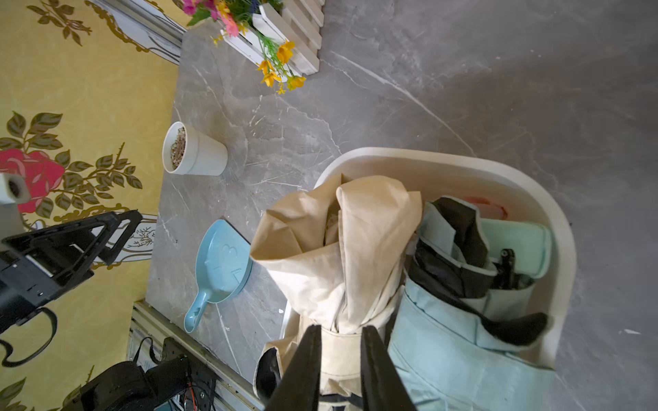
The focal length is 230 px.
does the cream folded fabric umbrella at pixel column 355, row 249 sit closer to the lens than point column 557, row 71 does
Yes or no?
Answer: Yes.
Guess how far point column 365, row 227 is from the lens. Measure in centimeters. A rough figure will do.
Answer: 11 centimeters.
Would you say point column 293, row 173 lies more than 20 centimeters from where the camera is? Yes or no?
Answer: Yes.
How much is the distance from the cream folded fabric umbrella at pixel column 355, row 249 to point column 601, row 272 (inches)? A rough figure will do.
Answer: 9 inches.
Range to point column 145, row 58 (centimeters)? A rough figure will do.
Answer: 65 centimeters.
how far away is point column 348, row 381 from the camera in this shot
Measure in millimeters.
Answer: 145 millimeters.
